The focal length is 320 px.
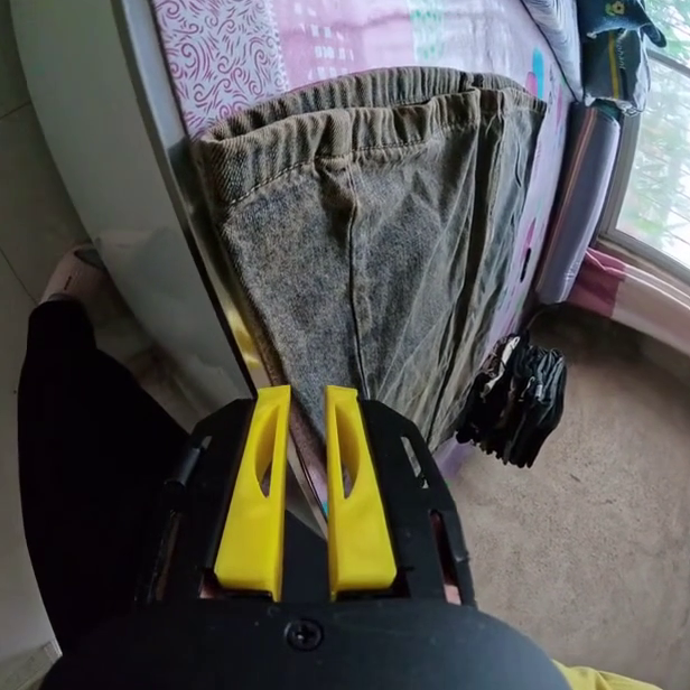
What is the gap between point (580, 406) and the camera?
4.911ft

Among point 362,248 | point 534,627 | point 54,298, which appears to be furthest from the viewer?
point 534,627

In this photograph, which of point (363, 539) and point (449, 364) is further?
point (449, 364)

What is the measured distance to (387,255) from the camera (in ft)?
0.762

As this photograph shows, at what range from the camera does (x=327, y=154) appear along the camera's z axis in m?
0.147

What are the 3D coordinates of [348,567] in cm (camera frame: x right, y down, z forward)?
(0.2, 4.8, 5.8)

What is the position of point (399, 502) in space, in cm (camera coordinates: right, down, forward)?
(1.5, 4.0, 7.5)

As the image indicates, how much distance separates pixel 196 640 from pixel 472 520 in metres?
1.434

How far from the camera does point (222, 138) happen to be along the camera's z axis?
0.104 metres

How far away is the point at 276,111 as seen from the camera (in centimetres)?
11.9

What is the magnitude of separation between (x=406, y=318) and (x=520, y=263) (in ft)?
2.860

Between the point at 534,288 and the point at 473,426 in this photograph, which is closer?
the point at 473,426

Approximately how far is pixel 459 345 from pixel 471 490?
3.372 feet

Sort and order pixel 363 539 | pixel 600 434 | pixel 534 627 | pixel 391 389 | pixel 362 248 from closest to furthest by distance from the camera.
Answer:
1. pixel 363 539
2. pixel 362 248
3. pixel 391 389
4. pixel 534 627
5. pixel 600 434

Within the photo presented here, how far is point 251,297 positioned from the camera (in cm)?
14.9

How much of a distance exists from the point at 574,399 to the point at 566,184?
1.135 m

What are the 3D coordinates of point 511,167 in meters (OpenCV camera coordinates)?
(0.284, -0.310, 0.463)

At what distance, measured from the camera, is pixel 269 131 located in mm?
106

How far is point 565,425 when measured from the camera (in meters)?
1.425

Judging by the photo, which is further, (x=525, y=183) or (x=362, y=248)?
(x=525, y=183)

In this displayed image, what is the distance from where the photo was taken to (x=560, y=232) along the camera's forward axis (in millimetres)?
1341

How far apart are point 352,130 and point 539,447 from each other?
1141mm

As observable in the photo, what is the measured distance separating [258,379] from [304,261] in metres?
0.077
